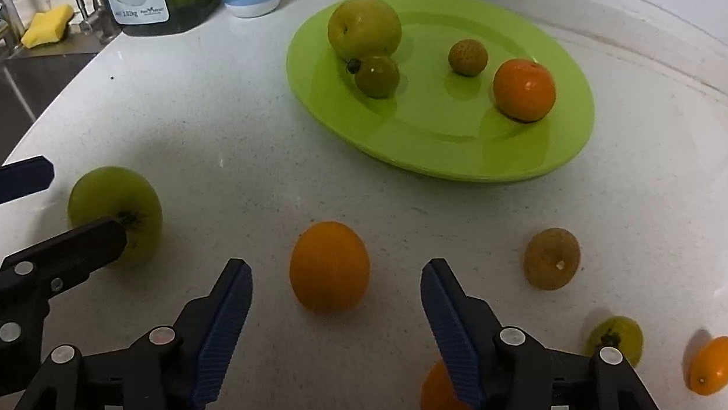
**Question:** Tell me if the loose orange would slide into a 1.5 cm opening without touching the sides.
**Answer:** no

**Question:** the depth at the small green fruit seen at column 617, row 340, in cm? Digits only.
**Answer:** 10.3

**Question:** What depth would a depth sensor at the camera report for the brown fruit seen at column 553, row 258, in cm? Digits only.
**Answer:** 13.4

